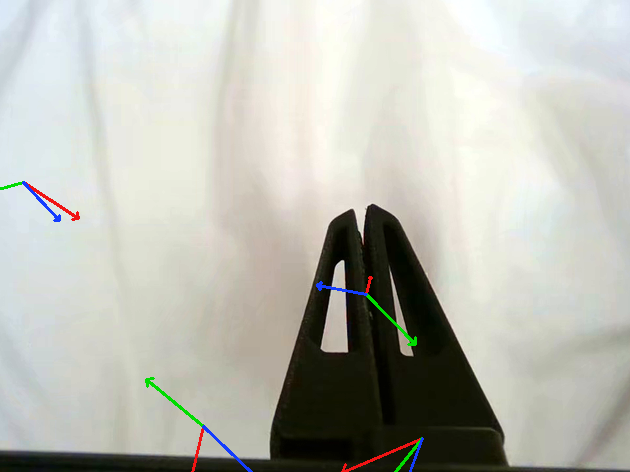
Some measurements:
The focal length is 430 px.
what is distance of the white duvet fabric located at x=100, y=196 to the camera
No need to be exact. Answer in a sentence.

The distance between the camera and the white duvet fabric located at x=100, y=196 comes out to 18 centimeters.

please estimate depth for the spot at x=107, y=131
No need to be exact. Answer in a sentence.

The estimated depth of the spot at x=107, y=131 from the camera is 19 centimeters.

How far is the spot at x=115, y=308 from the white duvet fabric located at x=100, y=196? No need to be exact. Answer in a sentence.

A straight line from the spot at x=115, y=308 to the white duvet fabric located at x=100, y=196 would be 5 centimeters long.

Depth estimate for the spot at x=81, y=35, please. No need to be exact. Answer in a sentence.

Relative to the camera, the spot at x=81, y=35 sits at a depth of 21 centimeters.

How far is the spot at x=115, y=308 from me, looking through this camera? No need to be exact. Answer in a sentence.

The spot at x=115, y=308 appears at a camera distance of 17 centimeters.

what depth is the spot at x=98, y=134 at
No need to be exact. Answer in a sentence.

In this image, the depth of the spot at x=98, y=134 is roughly 19 centimeters.

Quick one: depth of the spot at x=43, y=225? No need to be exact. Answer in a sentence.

The z-distance from the camera to the spot at x=43, y=225 is 18 centimeters.

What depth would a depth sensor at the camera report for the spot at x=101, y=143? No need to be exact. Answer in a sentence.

The distance between the camera and the spot at x=101, y=143 comes out to 19 centimeters.

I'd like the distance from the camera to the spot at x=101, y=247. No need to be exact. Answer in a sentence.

The distance between the camera and the spot at x=101, y=247 comes out to 18 centimeters.

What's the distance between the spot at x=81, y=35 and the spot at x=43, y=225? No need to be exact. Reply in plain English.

Straight-line distance, the spot at x=81, y=35 to the spot at x=43, y=225: 9 centimeters.

